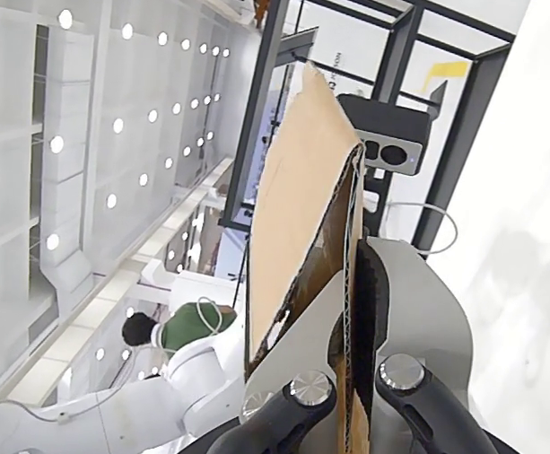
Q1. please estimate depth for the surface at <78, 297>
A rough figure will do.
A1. 5.5 m.

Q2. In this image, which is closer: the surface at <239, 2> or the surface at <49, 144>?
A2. The surface at <49, 144>.

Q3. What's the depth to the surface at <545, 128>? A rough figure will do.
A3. 0.4 m.

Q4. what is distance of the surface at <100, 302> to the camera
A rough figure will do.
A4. 5.4 m.

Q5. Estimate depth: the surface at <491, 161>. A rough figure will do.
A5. 0.5 m.

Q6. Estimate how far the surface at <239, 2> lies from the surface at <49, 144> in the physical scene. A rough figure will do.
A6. 3.0 m.

